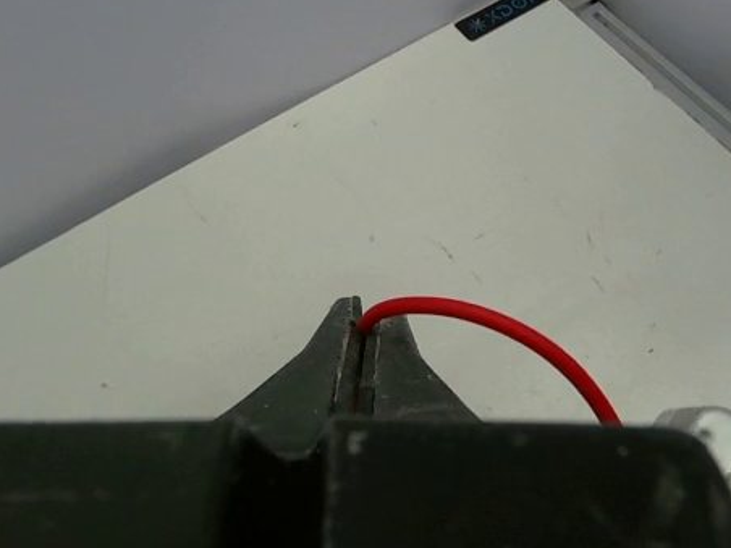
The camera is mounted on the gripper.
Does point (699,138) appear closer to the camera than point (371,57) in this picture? yes
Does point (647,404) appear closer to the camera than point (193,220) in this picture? yes
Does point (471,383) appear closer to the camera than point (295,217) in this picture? yes
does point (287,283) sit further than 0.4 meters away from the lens yes
